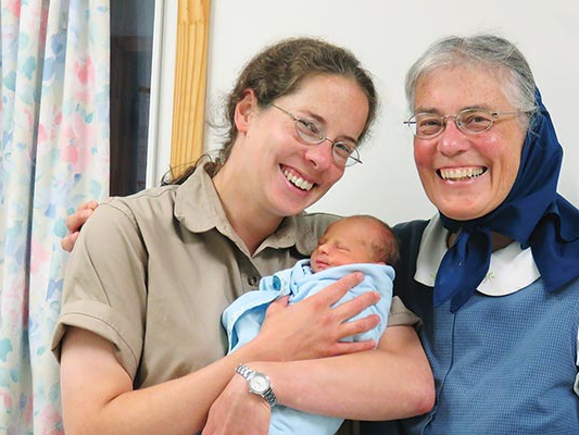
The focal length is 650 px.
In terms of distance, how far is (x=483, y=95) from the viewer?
1447mm

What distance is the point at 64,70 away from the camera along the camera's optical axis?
2242 mm

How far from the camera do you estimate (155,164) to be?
7.45ft

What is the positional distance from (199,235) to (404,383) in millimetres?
575

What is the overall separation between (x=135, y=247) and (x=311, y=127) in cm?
48

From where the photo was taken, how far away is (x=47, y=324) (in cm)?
219

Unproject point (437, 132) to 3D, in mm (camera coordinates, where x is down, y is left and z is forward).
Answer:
(-199, -345, 1525)

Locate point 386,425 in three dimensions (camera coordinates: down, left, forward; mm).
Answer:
(502, -233, 1576)

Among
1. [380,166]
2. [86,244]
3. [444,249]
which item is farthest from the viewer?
[380,166]

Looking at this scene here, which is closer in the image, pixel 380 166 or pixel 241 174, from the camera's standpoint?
pixel 241 174

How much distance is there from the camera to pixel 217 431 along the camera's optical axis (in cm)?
128

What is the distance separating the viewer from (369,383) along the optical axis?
135 cm

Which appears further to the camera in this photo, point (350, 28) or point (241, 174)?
point (350, 28)

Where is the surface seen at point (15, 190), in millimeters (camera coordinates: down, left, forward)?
(-92, 942, 2247)

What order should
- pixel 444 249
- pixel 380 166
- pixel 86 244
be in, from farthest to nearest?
1. pixel 380 166
2. pixel 444 249
3. pixel 86 244

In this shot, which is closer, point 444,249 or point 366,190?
point 444,249

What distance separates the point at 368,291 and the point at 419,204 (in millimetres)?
690

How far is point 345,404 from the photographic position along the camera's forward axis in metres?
1.34

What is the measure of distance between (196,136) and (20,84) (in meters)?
0.63

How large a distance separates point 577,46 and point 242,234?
1.04 metres

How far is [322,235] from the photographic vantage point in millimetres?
1704

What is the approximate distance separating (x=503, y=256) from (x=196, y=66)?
3.94 feet

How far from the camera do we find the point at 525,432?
135 centimetres
